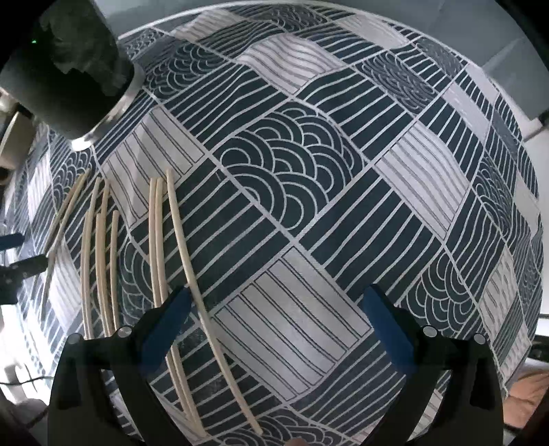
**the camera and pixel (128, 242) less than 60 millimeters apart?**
no

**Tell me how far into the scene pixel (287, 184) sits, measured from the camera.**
124 millimeters

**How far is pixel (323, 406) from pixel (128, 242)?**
174 millimeters

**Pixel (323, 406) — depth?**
102 millimeters

